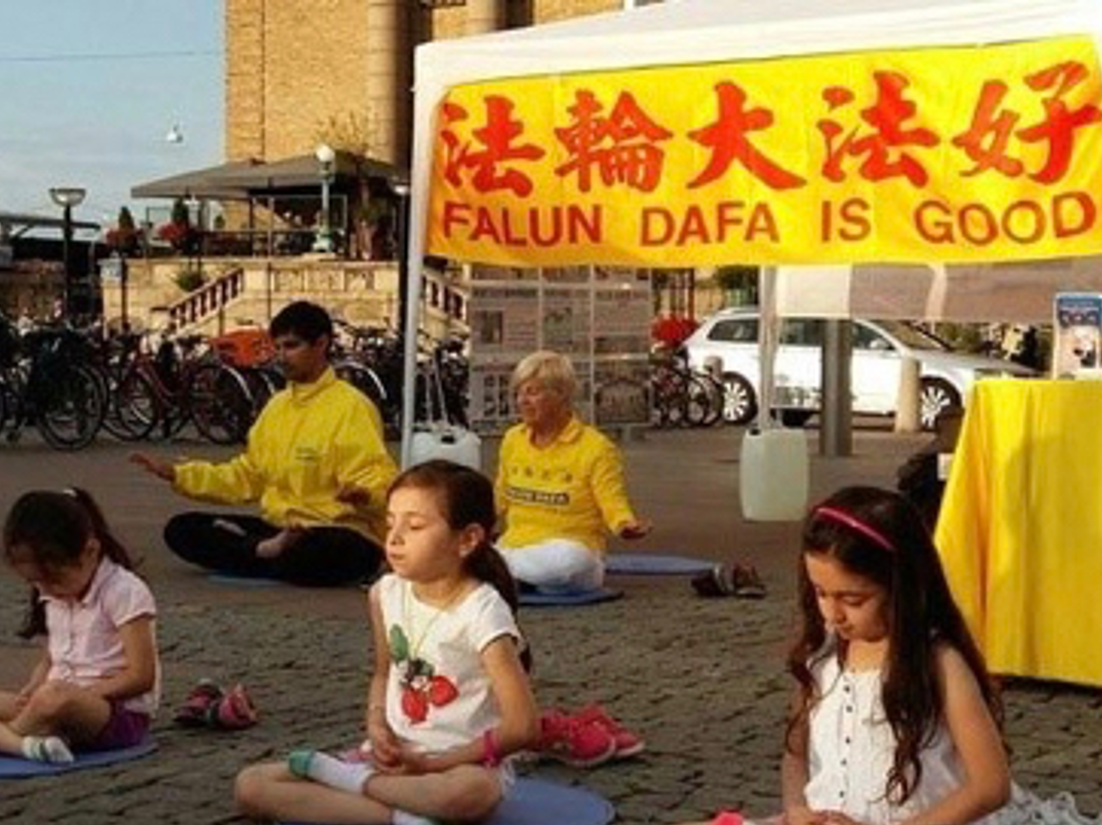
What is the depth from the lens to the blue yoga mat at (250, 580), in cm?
1117.2
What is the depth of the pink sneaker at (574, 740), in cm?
659.0
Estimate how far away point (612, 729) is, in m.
6.67
